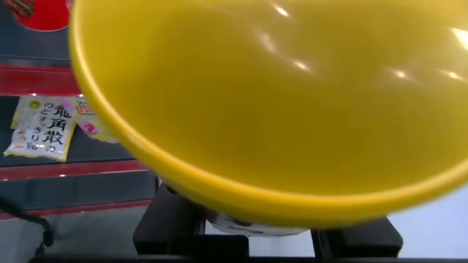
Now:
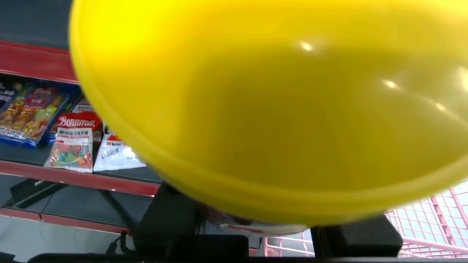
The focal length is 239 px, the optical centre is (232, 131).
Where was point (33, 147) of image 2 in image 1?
out of view
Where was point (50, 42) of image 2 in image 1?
out of view
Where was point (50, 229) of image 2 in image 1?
out of view
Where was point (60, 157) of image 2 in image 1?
out of view
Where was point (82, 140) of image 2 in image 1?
out of view
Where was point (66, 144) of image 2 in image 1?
out of view
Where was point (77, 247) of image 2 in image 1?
out of view
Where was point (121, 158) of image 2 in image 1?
out of view
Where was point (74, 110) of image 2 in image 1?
out of view
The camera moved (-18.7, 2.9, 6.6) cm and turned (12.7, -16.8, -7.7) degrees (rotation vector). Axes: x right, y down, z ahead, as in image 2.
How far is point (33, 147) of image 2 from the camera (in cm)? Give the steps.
In image 1: out of view, so can't triangulate
Depth by eye ≈ 65.6 cm
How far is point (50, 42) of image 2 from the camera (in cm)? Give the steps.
In image 1: out of view, so can't triangulate
Depth by eye ≈ 28.6 cm
